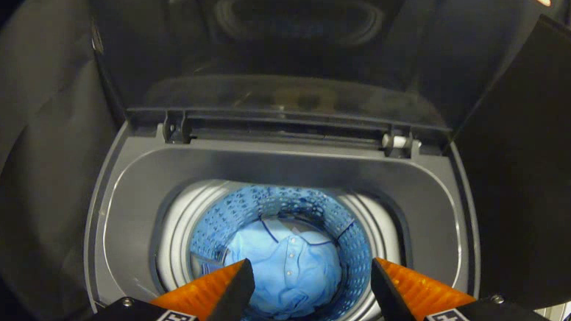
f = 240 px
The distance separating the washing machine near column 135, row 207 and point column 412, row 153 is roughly 11.8 in.
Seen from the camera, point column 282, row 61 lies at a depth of 7.3 in.
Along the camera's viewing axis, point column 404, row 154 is 9.3 in out.
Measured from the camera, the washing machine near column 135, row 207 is 8.3 in away.
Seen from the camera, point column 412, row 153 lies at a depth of 9.1 in.
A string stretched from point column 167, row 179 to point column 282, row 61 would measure 7.3 in.
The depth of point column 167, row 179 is 9.8 in.
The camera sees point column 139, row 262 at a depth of 7.6 in.
